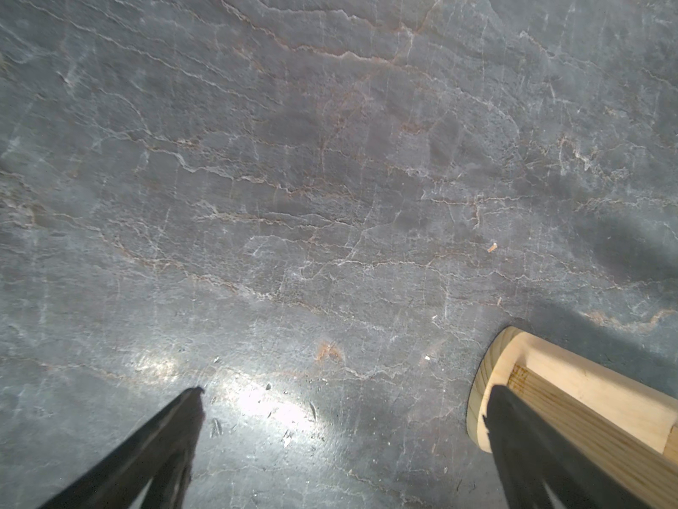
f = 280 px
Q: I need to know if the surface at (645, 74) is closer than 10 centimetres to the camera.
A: No.
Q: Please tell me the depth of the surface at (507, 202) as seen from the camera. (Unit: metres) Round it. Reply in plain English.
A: The surface at (507, 202) lies at roughly 0.21 metres from the camera.
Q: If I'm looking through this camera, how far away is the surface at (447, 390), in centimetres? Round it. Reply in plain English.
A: The surface at (447, 390) has a depth from the camera of 21 centimetres.
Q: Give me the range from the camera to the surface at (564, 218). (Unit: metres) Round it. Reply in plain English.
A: The camera is separated from the surface at (564, 218) by 0.22 metres.
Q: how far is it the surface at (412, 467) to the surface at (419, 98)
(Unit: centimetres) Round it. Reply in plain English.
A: Between the surface at (412, 467) and the surface at (419, 98), the distance is 24 centimetres.
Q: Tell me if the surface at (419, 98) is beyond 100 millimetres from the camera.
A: Yes.
